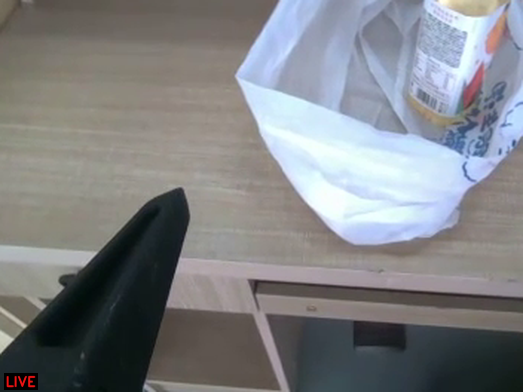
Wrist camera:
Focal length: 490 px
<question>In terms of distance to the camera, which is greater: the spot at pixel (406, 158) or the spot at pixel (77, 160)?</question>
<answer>The spot at pixel (77, 160).</answer>
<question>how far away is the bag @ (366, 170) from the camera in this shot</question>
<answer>35.9 centimeters.</answer>
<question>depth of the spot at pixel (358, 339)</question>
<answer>104.0 centimeters.</answer>
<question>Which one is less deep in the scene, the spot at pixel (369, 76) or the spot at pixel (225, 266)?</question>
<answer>The spot at pixel (225, 266).</answer>
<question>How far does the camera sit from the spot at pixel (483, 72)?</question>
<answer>42.3 centimeters.</answer>
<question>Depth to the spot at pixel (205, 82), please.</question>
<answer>52.8 centimeters.</answer>
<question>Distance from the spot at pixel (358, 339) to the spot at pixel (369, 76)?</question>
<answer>70.0 centimeters.</answer>
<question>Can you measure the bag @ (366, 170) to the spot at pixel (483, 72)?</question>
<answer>16.6 centimeters.</answer>
